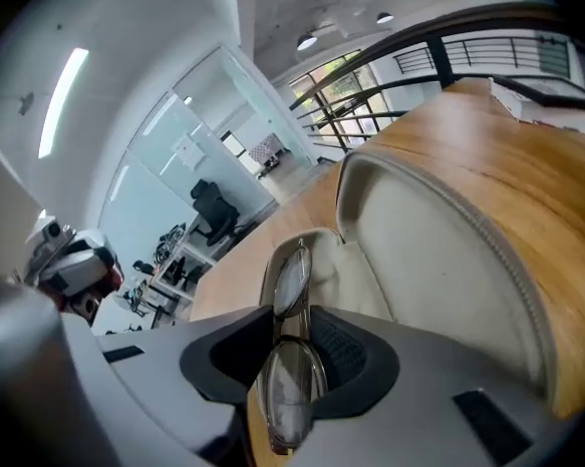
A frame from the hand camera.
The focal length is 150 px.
quick q: the point at 190,153 under 16 feet from the cam? True or false?

True

quick q: the point at 204,229 under 6 feet from the cam? True or false?

False

quick q: the point at 172,225 under 5 feet from the cam? True or false?

False

quick q: the point at 211,141 under 3 feet from the cam? True or false?

False

quick q: the point at 305,148 under 15 feet from the cam? True or false?

True

quick q: the point at 196,148 under 3.6 feet from the cam? True or false?

False

Please compute the straight-line distance between the point at 305,148 and the point at 211,141. In feet, please.

About 5.0 feet

